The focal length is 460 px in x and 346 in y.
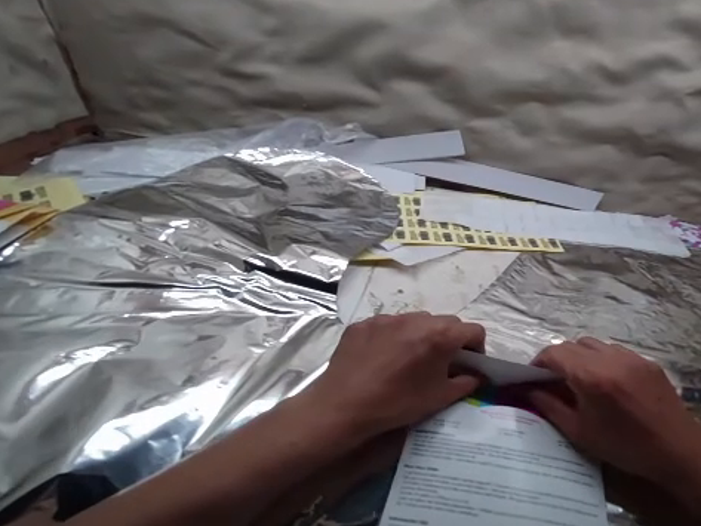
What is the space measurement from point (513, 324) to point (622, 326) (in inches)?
4.53

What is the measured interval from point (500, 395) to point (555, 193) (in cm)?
38.6

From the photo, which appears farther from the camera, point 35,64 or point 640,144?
point 35,64

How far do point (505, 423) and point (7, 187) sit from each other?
585mm

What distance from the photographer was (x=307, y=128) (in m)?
0.61

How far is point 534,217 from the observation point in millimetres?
581

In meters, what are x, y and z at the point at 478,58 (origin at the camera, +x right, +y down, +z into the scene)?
(0.140, -0.300, 0.477)

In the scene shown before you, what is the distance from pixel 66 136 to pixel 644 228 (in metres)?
0.77

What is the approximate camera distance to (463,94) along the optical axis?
1.700ft

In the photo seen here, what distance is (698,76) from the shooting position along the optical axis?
41.0 centimetres

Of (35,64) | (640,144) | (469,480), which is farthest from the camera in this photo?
(35,64)

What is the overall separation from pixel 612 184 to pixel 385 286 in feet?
1.23

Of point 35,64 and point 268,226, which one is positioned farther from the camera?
point 35,64

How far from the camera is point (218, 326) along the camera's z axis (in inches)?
16.63

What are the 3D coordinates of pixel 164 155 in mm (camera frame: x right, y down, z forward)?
(-212, -172, 617)

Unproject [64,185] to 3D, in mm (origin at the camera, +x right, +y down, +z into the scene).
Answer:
(-287, -111, 572)

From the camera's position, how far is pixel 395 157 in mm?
605

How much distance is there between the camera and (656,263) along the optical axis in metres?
0.51

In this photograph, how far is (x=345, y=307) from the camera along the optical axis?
438mm

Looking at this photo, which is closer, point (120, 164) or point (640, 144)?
point (640, 144)

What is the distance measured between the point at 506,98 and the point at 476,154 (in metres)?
0.10

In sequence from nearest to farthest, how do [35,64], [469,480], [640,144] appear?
[469,480] → [640,144] → [35,64]

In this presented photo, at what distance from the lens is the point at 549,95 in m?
0.48
